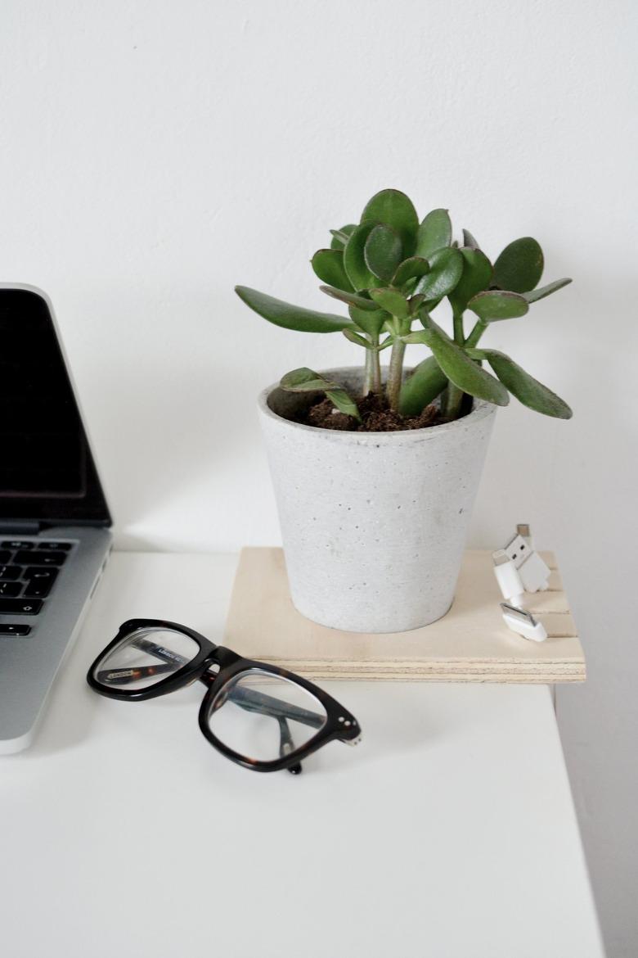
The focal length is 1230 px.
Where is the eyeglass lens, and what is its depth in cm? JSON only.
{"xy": [265, 716], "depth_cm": 64.1}
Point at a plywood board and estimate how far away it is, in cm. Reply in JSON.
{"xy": [406, 652], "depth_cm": 66.9}
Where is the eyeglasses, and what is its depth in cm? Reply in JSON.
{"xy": [231, 698], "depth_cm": 64.8}
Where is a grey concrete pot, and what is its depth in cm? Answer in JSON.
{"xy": [372, 512], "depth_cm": 63.8}
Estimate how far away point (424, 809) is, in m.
0.589
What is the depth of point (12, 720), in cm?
62.5
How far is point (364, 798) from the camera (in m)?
0.595
